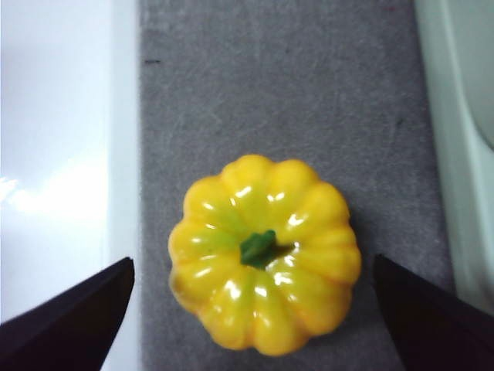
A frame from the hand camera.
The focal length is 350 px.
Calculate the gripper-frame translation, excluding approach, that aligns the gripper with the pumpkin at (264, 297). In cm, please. right: 0.3 cm, down: 1.0 cm
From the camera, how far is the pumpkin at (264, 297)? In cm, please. ~12.4 cm
